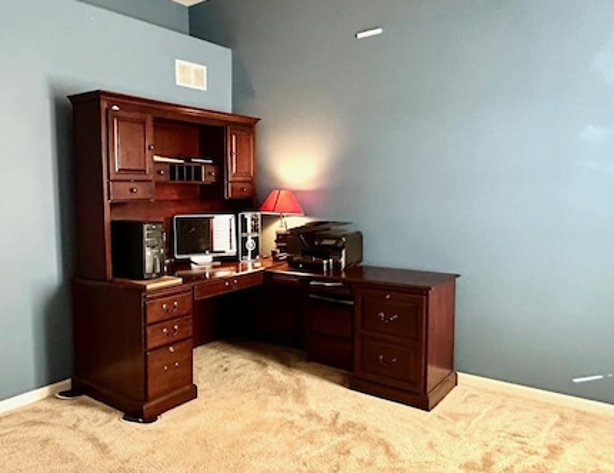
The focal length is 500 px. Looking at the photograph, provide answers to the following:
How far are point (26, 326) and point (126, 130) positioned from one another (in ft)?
4.73

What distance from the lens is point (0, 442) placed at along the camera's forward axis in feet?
8.89

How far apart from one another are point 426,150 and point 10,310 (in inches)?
119

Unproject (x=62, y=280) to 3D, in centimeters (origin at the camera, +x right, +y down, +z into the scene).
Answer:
(-170, 31, 337)

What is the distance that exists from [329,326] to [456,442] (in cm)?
125

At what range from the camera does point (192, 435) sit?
2.82 meters

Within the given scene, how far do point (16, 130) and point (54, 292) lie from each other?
1106 mm

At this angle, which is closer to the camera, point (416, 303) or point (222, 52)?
point (416, 303)

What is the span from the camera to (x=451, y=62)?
348 cm

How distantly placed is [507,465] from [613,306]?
1.21 metres

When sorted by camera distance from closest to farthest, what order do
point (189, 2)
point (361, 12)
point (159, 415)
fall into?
1. point (159, 415)
2. point (361, 12)
3. point (189, 2)

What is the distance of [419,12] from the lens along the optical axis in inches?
141

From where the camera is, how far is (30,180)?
314cm

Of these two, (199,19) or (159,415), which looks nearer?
(159,415)

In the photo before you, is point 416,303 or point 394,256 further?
point 394,256

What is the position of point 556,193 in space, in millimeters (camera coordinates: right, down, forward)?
(1553, -274, 3203)

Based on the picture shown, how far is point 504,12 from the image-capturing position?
128 inches

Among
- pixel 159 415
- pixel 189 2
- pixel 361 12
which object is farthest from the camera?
pixel 189 2

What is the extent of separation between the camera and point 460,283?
3.57 meters

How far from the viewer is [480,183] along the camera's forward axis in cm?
345

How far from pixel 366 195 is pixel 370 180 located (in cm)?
12

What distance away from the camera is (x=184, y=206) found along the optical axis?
418 centimetres

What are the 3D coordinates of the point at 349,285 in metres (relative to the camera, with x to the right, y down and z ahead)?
(0.28, 0.33, 3.46)
